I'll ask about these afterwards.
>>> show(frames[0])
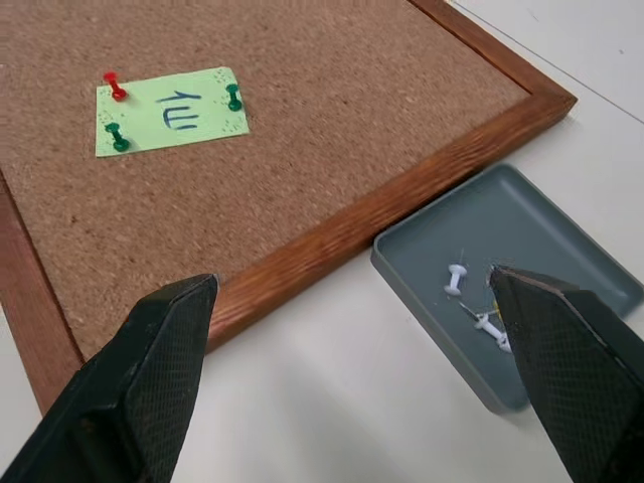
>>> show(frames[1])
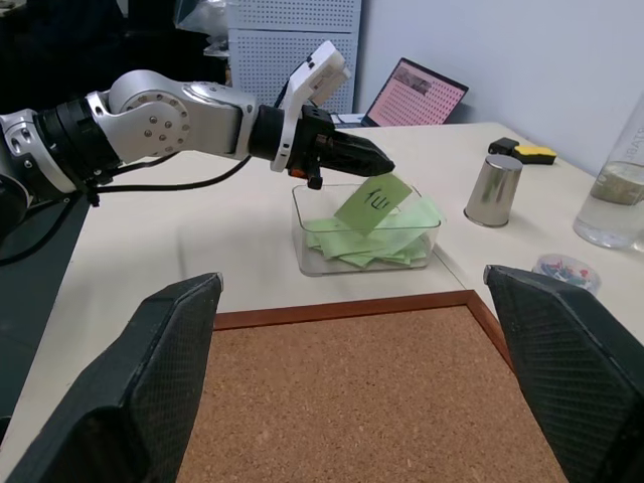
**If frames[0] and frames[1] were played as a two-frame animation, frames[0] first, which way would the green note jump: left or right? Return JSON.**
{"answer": "right"}

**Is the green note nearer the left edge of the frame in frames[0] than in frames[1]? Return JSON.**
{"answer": "yes"}

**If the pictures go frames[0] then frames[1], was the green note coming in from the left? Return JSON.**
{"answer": "yes"}

